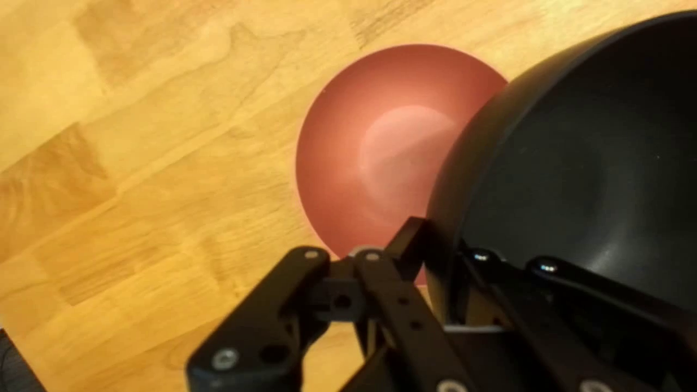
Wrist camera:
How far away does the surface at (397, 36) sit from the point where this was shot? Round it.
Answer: 32 centimetres
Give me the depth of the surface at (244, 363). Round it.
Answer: 8 centimetres
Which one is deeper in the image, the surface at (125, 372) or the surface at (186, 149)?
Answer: the surface at (125, 372)
